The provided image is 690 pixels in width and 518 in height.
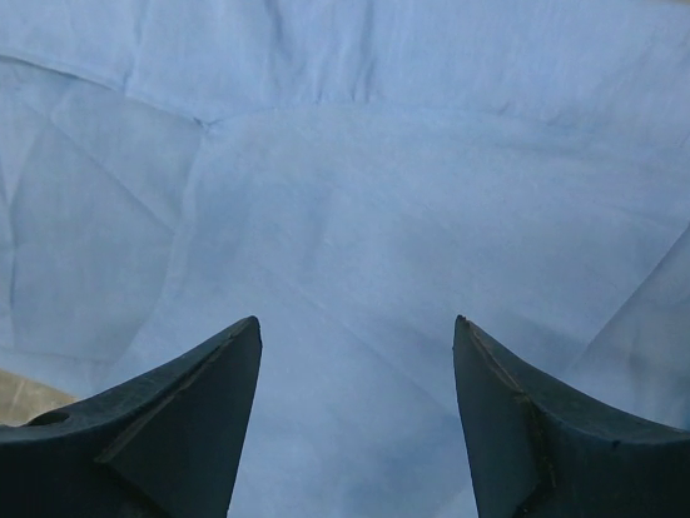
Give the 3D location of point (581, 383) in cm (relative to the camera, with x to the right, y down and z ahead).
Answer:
(10.9, 5.7, 21.9)

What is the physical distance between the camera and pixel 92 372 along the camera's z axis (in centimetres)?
29.1

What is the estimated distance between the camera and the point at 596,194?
206 millimetres

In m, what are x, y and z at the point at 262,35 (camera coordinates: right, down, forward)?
(-0.038, -0.102, 0.229)

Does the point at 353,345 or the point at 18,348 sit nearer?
the point at 353,345

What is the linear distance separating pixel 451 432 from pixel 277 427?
0.10m

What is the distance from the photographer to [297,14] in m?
0.23

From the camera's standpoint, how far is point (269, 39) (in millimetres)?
228

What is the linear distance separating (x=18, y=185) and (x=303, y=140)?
0.17 meters

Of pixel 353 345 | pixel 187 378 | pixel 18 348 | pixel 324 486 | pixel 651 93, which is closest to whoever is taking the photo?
pixel 187 378

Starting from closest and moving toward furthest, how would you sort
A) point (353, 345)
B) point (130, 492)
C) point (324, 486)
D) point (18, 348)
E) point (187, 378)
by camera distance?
point (130, 492) < point (187, 378) < point (353, 345) < point (324, 486) < point (18, 348)

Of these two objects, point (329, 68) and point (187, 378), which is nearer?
point (187, 378)

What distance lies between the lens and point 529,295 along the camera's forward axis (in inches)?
8.46

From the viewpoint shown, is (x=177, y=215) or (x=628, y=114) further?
(x=177, y=215)

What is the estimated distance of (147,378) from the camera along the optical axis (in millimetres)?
99

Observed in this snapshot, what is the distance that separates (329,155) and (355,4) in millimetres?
67

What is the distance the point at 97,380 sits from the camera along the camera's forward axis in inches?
11.49

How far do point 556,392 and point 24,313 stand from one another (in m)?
0.30

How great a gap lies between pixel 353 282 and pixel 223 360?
127 millimetres

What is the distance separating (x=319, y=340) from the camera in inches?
10.05

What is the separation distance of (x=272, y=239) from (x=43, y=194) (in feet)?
0.44

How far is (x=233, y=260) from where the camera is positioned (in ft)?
0.82

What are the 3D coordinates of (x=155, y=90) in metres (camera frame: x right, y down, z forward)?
(-0.091, -0.081, 0.243)
